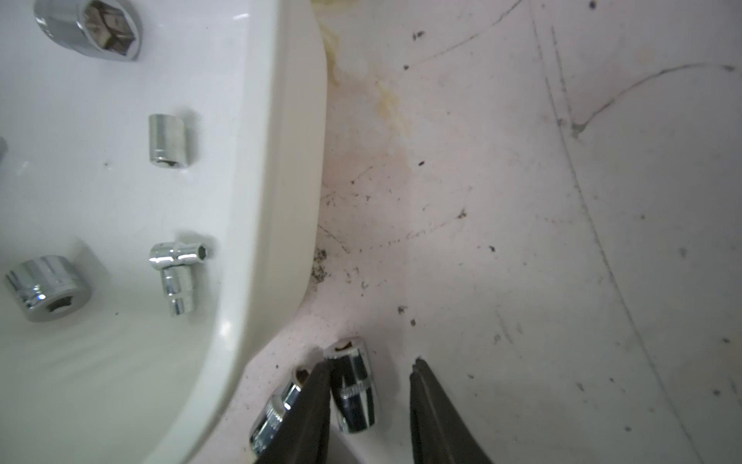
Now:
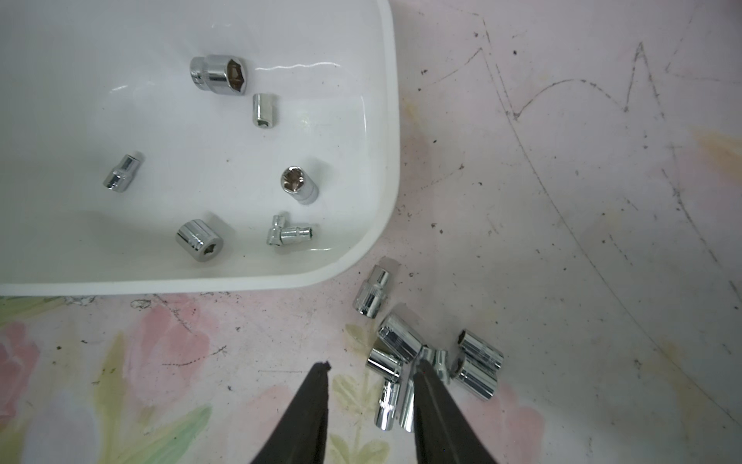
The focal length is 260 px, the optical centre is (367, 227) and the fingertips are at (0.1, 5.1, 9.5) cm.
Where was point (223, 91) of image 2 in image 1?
[93, 54]
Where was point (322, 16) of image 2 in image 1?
out of view
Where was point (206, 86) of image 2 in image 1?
[63, 42]
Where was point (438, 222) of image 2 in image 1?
[409, 306]
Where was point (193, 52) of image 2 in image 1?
out of view
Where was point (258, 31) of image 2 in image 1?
out of view
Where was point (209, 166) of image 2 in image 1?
[82, 170]
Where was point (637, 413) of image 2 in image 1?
out of view
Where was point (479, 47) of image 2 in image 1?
out of view
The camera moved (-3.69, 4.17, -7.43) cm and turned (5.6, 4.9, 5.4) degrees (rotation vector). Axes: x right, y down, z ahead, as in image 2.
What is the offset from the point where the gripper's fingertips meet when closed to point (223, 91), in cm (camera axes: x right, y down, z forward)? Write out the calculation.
In image 1: (93, 54)
Lens distortion: small
Corrected for the turn = (93, 54) rotated by (-5.6, -4.9, -5.4) degrees = (44, 101)
Shift in x = 44 - 223 = -179 px
Pixels from centre = 44 - 367 = -323 px
Depth = (focal length * move right - pixels from centre * move ahead) / shift = (260 * (-3.69) - (-323) * (-7.43)) / (-179) = (-959.4 - 2399.89) / (-179) = -3359.29 / (-179) = 18.8 cm
Right of the camera ~ -10.4 cm
Down from the camera ~ -9.2 cm
Offset = (right, down, depth) - fingertips = (-10.4, -9.2, 18.8) - (0.1, 5.1, 9.5) = (-10.5, -14.3, 9.3) cm
Between the fingers? no
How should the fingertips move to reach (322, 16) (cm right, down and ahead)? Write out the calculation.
In image 1: out of view, so can't triangulate
Depth ~ 16.2 cm
Right of the camera ~ -2.8 cm
Down from the camera ~ -12.3 cm
Offset = (right, down, depth) - fingertips = (-2.8, -12.3, 16.2) - (0.1, 5.1, 9.5) = (-2.9, -17.4, 6.7) cm
Between the fingers? no
